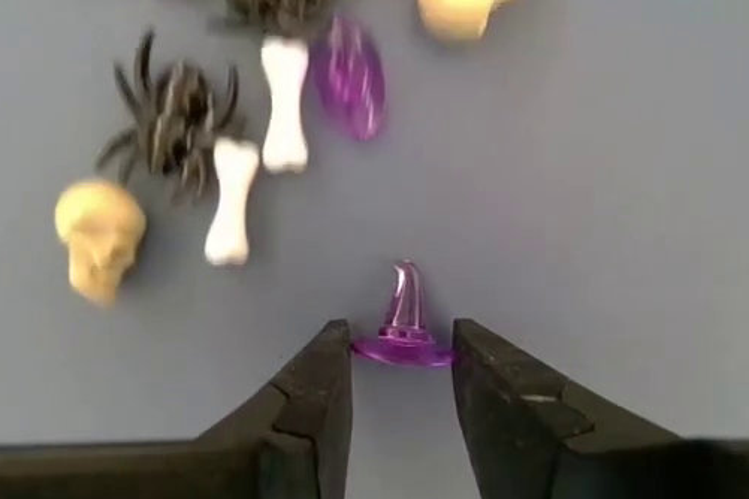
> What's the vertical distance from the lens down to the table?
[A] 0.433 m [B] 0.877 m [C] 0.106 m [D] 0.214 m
[C] 0.106 m
